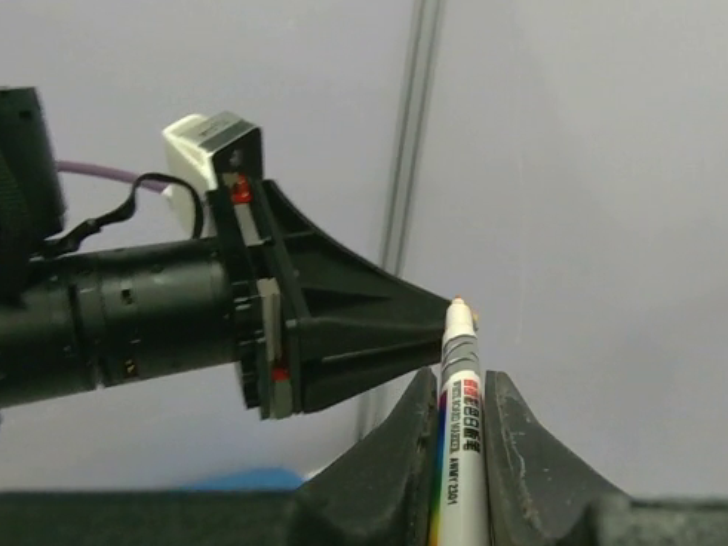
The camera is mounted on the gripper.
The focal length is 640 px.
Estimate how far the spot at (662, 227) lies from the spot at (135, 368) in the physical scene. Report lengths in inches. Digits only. 24.1
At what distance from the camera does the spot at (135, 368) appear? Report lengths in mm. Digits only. 271
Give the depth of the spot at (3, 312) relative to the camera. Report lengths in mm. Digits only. 256
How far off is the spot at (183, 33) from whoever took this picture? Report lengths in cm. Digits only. 68.2
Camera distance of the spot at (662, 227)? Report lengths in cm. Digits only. 69.6
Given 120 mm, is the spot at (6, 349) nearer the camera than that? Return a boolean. False
